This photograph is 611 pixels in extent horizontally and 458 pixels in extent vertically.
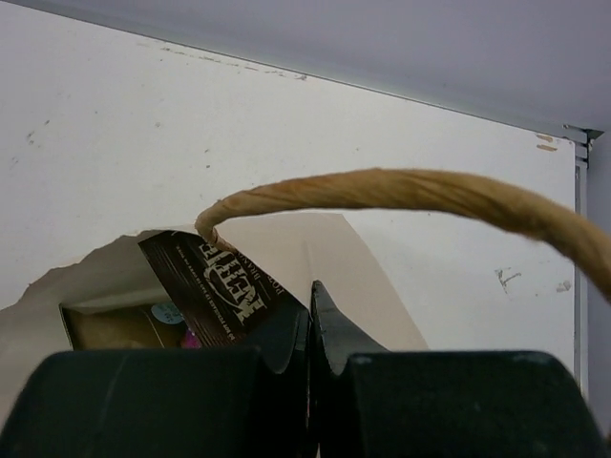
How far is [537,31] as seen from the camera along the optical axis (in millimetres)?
494

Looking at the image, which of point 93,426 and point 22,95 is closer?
point 93,426

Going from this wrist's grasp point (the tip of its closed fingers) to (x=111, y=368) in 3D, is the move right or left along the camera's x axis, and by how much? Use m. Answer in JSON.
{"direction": "left", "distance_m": 0.016}

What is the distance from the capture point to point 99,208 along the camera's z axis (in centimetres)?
50.9

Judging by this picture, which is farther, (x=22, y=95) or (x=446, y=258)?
(x=22, y=95)

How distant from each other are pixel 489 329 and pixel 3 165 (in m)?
0.702

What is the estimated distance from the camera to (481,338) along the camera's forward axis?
1.554 ft

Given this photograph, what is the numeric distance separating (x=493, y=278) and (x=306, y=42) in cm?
45.8

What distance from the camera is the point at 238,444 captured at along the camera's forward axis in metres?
0.031

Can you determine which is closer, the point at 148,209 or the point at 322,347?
the point at 322,347

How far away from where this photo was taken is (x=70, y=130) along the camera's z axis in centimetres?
55.2

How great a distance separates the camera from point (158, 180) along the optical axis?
0.529 m

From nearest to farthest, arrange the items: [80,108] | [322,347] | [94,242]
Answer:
[322,347], [94,242], [80,108]

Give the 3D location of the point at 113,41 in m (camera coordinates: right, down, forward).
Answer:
(-0.334, -0.323, 0.620)

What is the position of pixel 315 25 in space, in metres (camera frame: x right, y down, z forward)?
(0.004, -0.322, 0.571)

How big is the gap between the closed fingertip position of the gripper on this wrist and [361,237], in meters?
0.371

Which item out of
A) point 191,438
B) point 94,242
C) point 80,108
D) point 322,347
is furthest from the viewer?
point 80,108

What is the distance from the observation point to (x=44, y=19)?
630 millimetres

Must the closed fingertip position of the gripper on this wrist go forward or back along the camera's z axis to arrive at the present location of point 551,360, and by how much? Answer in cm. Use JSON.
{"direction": "back", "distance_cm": 11.6}

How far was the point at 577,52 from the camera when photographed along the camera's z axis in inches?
19.93

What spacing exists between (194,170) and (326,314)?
1.583 ft

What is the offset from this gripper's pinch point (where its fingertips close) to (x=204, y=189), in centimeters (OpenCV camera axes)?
(-15.1, -8.2, 37.9)

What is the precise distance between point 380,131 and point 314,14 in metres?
0.198

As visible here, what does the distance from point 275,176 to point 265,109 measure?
12.1cm

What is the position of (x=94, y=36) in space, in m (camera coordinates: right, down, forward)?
(-0.366, -0.332, 0.621)

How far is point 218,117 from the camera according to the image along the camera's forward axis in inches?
22.56

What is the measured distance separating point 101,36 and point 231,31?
0.219 meters
